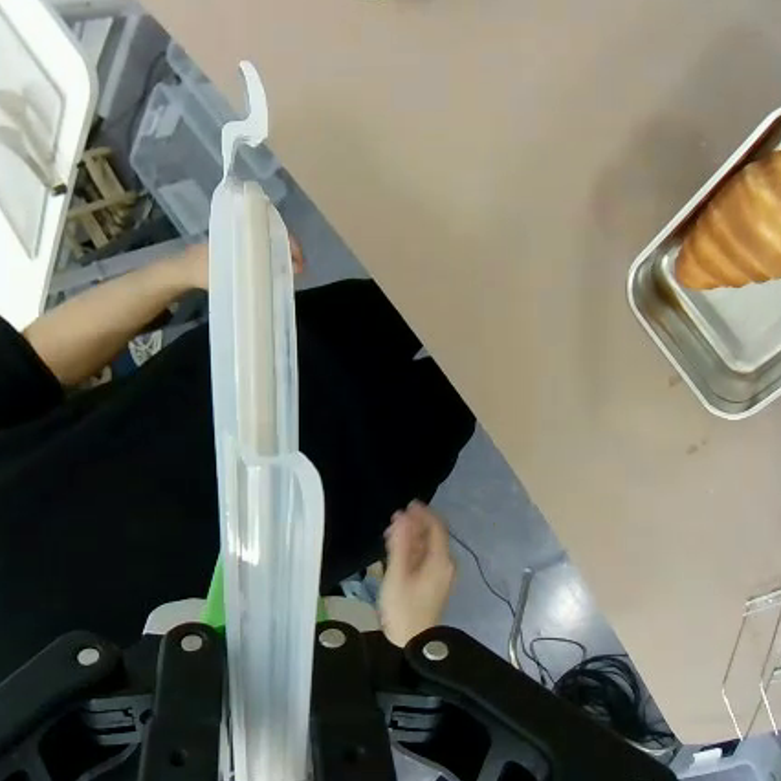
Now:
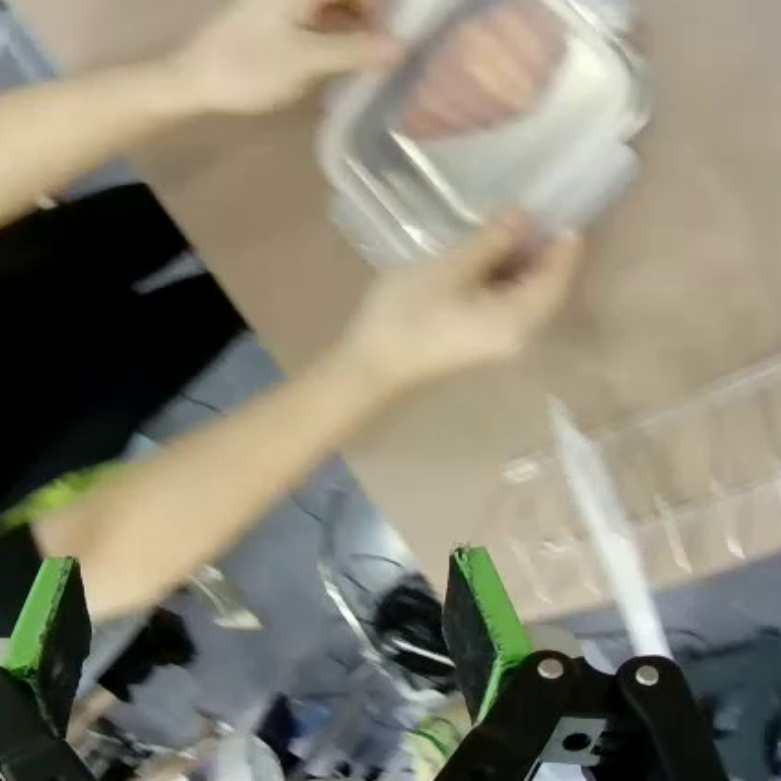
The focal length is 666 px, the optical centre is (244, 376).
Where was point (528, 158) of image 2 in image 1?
out of view
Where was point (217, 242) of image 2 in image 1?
[469, 371]
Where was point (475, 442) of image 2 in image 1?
[717, 576]
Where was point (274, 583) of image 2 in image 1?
hidden
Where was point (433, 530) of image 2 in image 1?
[663, 654]
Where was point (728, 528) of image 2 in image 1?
out of view
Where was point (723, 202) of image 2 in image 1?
out of view
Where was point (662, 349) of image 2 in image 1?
out of view
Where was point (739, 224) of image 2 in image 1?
out of view
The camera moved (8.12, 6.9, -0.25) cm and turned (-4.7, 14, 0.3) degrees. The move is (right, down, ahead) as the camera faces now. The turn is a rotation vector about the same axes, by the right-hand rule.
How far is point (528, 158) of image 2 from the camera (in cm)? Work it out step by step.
In image 1: out of view, so can't triangulate
Depth by eye ≈ 39.9 cm
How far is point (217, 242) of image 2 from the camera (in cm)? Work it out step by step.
In image 1: (469, 371)
Lens distortion: too large to triangulate
Depth by eye ≈ 59.9 cm
